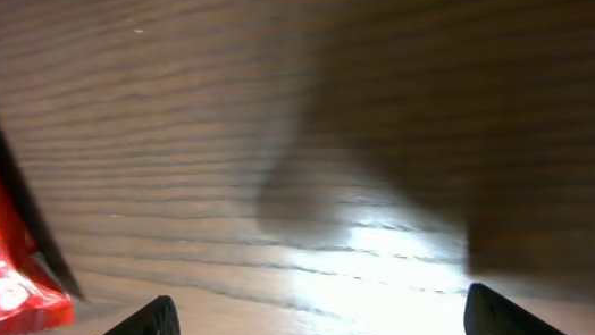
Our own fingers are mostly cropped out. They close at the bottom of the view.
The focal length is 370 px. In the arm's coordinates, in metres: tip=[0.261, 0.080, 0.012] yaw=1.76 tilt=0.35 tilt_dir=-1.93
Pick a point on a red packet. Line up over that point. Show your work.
Red packet: at (32, 308)
Where the gripper would land: (336, 277)
Offset right in the picture ≈ -0.130 m
Offset up in the picture ≈ -0.030 m
Picture right, in the arm's axes = (cos(yaw), sin(yaw)) = (cos(1.76), sin(1.76)) = (-0.188, 0.982)
Picture up, in the arm's axes = (-sin(yaw), cos(yaw)) = (-0.982, -0.188)
Move = offset right × picture right + offset up × picture up = -0.130 × (-0.188, 0.982) + (-0.030) × (-0.982, -0.188) = (0.054, -0.122) m
Goal = tip + move = (0.261, 0.080) + (0.054, -0.122) = (0.315, -0.042) m
Distance to move = √(0.054² + (-0.122)²) = 0.133 m
Already lined up (within 0.02 m)? 0.133 ≥ 0.02, so no
